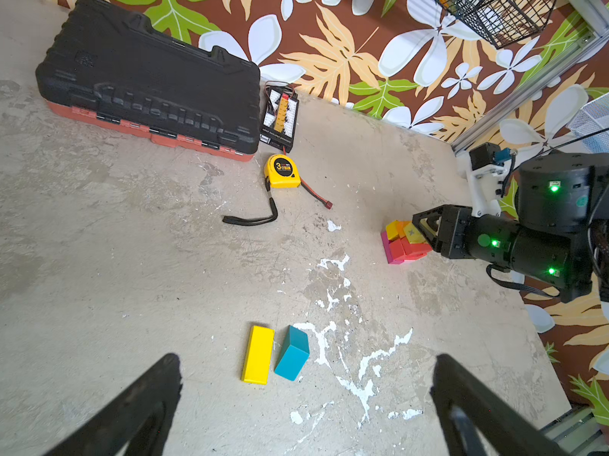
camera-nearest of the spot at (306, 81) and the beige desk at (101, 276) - The beige desk at (101, 276).
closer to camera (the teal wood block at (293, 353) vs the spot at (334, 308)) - The teal wood block at (293, 353).
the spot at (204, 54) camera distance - 42.5 cm.
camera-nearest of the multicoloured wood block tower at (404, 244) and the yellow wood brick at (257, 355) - The yellow wood brick.
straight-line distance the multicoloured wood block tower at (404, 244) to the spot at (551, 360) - 56.8 cm.
